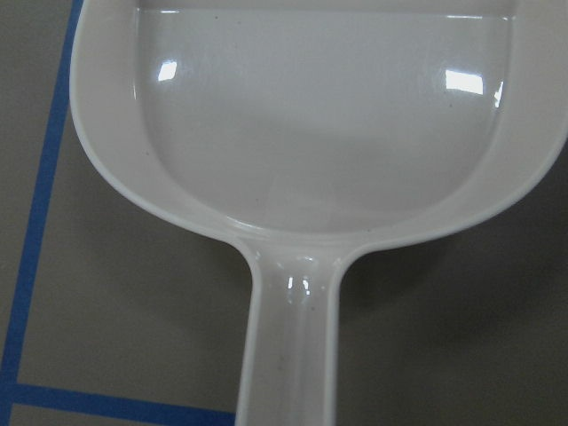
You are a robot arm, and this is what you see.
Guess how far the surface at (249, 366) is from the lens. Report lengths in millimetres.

132 millimeters from the camera.

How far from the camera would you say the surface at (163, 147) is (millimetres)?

The depth is 220 millimeters.

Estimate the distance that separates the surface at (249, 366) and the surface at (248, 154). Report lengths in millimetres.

Somewhere around 119 millimeters.

